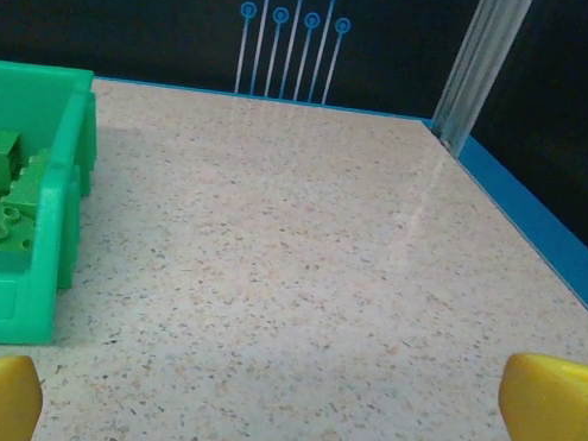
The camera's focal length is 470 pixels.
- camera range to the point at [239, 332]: 252 mm
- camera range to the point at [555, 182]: 470 mm
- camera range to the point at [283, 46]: 533 mm
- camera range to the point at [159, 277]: 271 mm
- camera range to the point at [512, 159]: 526 mm
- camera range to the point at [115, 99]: 451 mm
